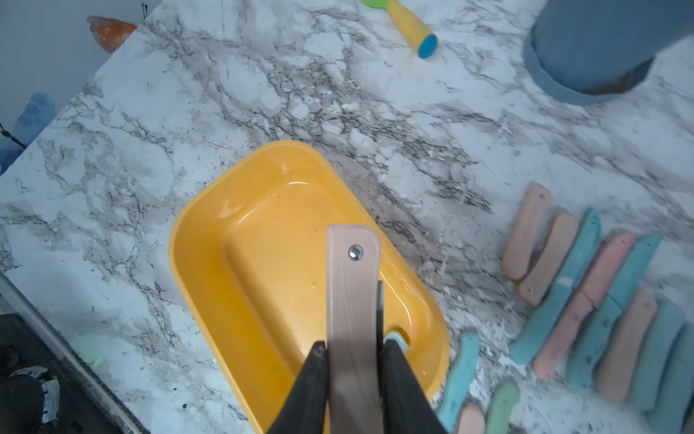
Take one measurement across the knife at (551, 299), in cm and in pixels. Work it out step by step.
Real size ≈ 16.7 cm
Endpoints: (516, 362), (599, 218)
Apparent size = √((599 − 516)² + (362 − 218)²) = 166 px
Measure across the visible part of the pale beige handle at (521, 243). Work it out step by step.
Real size ≈ 10.3 cm
Endpoints: (510, 277), (541, 185)
Apparent size = √((541 − 510)² + (277 − 185)²) = 97 px
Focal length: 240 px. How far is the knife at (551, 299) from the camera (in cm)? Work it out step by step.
Distance from the camera = focal length × real size ÷ apparent size = 240 × 16.7 ÷ 166 = 24.1 cm
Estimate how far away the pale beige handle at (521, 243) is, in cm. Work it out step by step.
Distance from the camera = focal length × real size ÷ apparent size = 240 × 10.3 ÷ 97 = 25.5 cm
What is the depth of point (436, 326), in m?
0.209
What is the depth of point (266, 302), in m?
0.260
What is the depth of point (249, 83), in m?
0.323
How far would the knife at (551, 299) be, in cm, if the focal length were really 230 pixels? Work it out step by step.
Distance from the camera = focal length × real size ÷ apparent size = 230 × 16.7 ÷ 166 = 23.1 cm
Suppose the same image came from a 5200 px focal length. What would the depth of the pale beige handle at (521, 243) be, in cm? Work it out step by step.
Distance from the camera = focal length × real size ÷ apparent size = 5200 × 10.3 ÷ 97 = 552.2 cm
